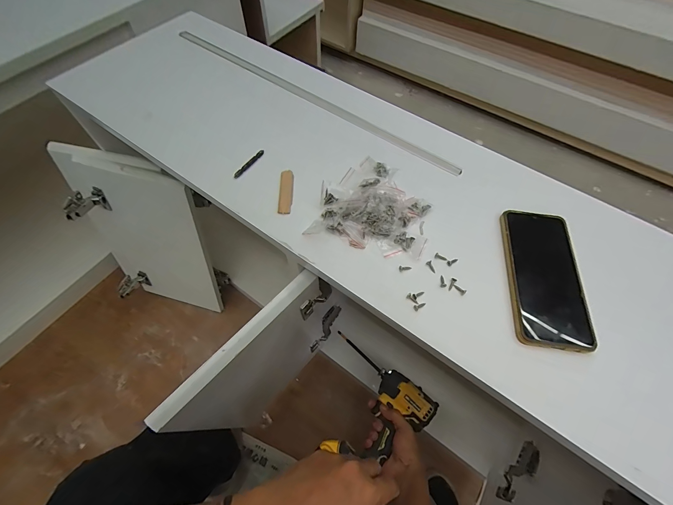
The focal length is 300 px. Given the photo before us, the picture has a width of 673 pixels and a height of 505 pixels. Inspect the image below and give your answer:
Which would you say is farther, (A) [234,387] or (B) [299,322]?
(B) [299,322]

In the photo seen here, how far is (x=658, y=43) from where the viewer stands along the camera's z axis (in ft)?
3.725

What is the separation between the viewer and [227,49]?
59.0 cm

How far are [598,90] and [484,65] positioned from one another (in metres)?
0.480

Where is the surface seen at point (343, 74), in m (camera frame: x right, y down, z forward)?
(0.038, -1.012, 1.730)

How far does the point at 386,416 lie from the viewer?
58.2 centimetres

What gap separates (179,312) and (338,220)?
2.424ft

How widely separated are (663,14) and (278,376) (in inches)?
70.37

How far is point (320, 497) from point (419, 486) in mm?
273

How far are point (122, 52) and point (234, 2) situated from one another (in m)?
0.450

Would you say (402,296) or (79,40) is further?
(79,40)

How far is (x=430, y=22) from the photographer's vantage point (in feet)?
4.659

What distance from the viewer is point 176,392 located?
1.126 ft

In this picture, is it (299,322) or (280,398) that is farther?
(280,398)

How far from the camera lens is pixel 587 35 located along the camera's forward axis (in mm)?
1224

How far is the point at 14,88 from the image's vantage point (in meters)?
0.584

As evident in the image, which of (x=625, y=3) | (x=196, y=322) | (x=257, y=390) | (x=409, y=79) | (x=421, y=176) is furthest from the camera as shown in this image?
(x=409, y=79)

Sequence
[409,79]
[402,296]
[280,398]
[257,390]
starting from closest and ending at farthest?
[402,296], [257,390], [280,398], [409,79]

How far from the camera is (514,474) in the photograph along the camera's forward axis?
605mm

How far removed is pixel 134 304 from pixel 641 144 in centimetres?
200.0

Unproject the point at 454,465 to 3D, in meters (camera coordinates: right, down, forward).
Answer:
(0.298, 0.535, 0.765)

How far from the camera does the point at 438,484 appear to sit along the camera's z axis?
0.705 m

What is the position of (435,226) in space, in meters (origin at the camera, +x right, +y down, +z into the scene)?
(0.131, -0.034, 0.400)
